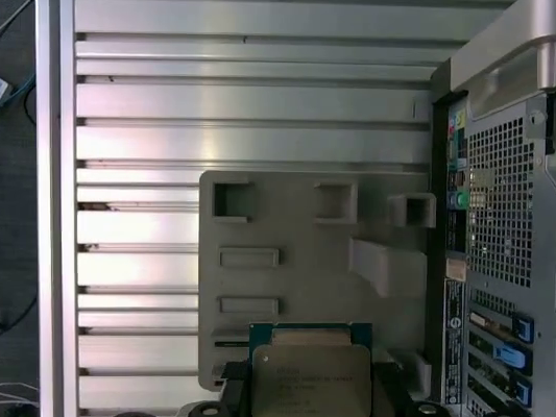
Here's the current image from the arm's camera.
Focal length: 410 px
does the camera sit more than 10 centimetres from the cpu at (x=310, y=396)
yes
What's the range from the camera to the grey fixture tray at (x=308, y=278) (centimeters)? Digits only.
38.7
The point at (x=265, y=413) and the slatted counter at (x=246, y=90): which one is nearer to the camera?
point at (x=265, y=413)
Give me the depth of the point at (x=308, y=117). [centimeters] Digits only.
39.4
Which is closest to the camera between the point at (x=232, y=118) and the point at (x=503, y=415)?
point at (x=503, y=415)
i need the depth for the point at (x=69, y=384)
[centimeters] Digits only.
38.9
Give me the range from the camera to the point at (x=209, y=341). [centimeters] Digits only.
38.3
